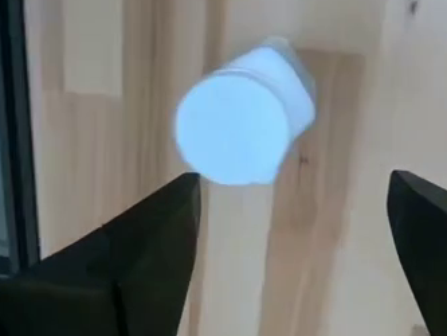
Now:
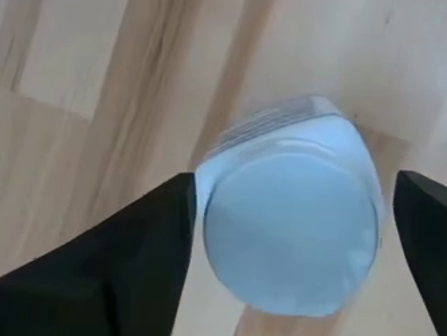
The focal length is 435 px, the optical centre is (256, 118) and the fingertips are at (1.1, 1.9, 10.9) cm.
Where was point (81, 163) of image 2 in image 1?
[123, 131]
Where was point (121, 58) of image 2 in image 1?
[129, 44]
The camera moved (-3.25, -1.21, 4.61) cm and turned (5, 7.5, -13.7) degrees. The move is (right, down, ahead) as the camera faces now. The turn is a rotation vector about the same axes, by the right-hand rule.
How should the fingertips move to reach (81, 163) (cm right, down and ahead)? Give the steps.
Match in image 1: (123, 131)
Lens distortion: small
Corrected for the turn = (123, 131) rotated by (-5, -7.5, 13.7) degrees = (54, 130)
Shift in y = 130 - 163 = -33 px
Pixels from centre = 130 - 118 = 12 px
Depth = (focal length * move down - pixels from centre * move ahead) / shift = (435 * (-1.21) - 12 * 4.61) / (-33) = (-526.35 - 55.32) / (-33) = -581.67 / (-33) = 17.6 cm
Right of the camera = (x - centre x) * depth / focal length = (81 - 256) * 17.6 / 435 = -7.1 cm
Down from the camera = (y - centre y) * depth / focal length = (163 - 118) * 17.6 / 435 = 1.8 cm
Offset = (right, down, depth) - fingertips = (-7.1, 1.8, 17.6) - (1.1, 1.9, 10.9) = (-8.2, -0.1, 6.7) cm
Between the fingers? no
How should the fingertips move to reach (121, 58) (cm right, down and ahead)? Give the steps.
Match in image 1: (129, 44)
Lens distortion: small
Corrected for the turn = (129, 44) rotated by (-5, -7.5, 13.7) degrees = (85, 44)
Shift in x = 85 - 121 = -36 px
Pixels from centre = 85 - 256 = -171 px
Depth = (focal length * move right - pixels from centre * move ahead) / shift = (435 * (-3.25) - (-171) * 4.61) / (-36) = (-1413.75 - (-788.31)) / (-36) = -625.44 / (-36) = 17.4 cm
Right of the camera = (x - centre x) * depth / focal length = (121 - 256) * 17.4 / 435 = -5.4 cm
Down from the camera = (y - centre y) * depth / focal length = (58 - 118) * 17.4 / 435 = -2.4 cm
Offset = (right, down, depth) - fingertips = (-5.4, -2.4, 17.4) - (1.1, 1.9, 10.9) = (-6.5, -4.3, 6.5) cm
Between the fingers? no
